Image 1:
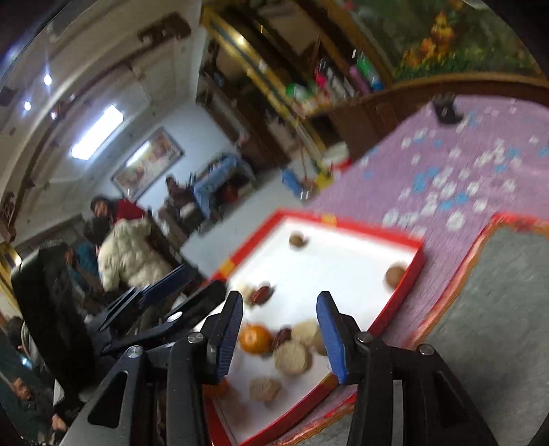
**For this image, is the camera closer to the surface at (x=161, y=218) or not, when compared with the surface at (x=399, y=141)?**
No.

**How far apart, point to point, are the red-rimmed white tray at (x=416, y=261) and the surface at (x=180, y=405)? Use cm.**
16.9

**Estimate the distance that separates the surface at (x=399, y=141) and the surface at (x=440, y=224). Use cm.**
25.4

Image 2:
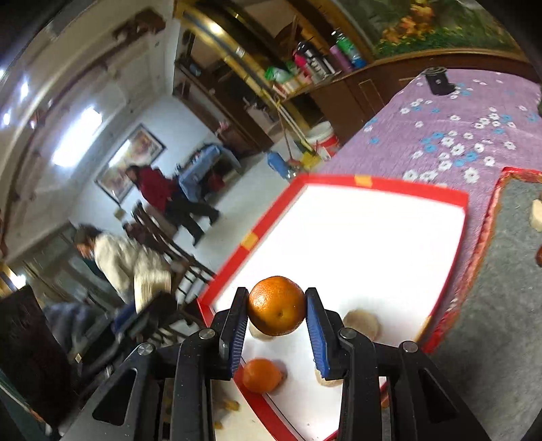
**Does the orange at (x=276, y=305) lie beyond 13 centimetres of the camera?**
No.

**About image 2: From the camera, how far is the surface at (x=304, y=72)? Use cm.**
145.3

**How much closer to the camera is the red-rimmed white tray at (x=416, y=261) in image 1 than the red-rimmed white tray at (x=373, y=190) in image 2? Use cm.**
9.8

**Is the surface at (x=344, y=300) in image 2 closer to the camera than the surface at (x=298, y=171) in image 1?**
Yes.

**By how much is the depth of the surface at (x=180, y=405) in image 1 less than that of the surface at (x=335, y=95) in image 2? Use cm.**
119.0

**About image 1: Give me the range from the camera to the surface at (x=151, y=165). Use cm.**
404.8

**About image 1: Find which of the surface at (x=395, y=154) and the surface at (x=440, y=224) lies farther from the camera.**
surface at (x=395, y=154)

